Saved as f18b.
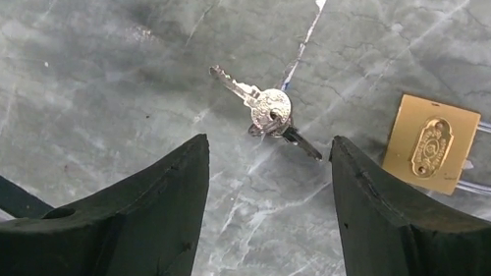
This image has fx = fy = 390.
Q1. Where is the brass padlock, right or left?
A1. right

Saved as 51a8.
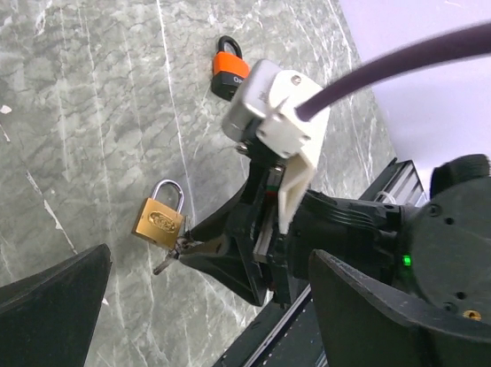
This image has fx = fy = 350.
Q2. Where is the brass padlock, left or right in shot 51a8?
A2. left

